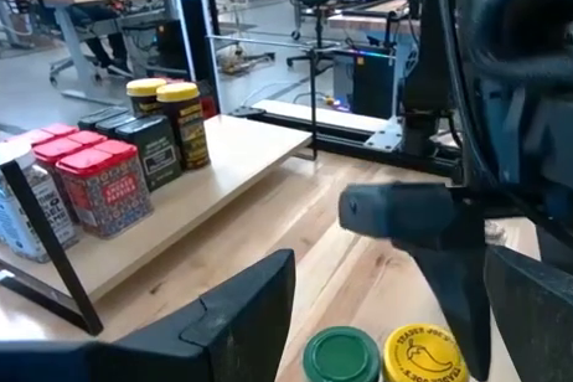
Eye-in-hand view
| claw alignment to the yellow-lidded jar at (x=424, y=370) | right 1 inch, down 4 inches |
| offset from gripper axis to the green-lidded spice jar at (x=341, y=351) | left 1 inch; down 4 inches |
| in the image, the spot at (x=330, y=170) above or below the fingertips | above |
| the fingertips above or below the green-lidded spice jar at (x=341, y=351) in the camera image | above |
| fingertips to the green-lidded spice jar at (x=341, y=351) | 5 inches |
